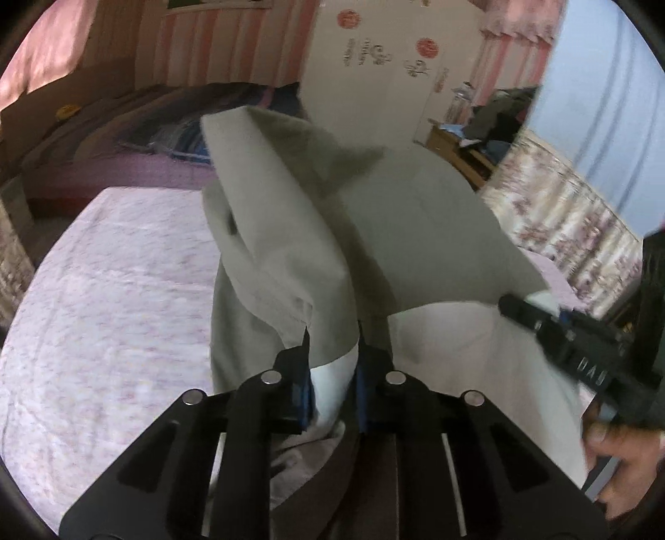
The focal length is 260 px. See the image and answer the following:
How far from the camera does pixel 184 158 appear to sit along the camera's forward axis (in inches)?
35.66

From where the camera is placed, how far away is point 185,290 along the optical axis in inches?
8.66

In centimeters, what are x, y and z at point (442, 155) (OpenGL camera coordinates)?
(76.7, 77.7, -157.7)

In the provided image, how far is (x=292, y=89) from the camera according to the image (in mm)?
2156

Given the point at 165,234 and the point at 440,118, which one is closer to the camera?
the point at 165,234

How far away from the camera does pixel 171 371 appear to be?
165 millimetres

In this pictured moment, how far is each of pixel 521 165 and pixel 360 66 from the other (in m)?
2.055

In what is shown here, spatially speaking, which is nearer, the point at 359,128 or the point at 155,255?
the point at 155,255

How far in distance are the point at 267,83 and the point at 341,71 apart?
974 millimetres

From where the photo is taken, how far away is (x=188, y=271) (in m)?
0.235

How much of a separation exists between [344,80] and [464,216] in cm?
230.8

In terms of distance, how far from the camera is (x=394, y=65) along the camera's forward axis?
5.664 feet

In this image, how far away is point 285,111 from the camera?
1.485 meters

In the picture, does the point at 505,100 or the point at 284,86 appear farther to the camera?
the point at 284,86

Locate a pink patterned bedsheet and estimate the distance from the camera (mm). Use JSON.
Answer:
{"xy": [116, 299], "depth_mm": 187}

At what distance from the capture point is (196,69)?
6.355ft

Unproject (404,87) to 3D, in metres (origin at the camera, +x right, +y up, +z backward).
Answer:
(0.658, 1.651, -1.879)

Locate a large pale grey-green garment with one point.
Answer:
(291, 233)

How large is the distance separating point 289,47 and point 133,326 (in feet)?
9.696
